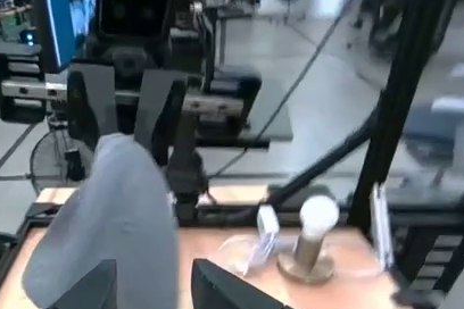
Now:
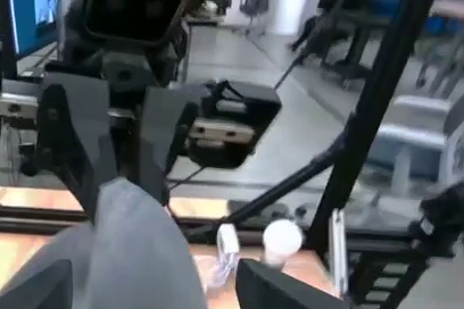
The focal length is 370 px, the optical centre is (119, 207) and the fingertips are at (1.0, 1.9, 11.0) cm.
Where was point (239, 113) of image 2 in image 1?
[232, 89]
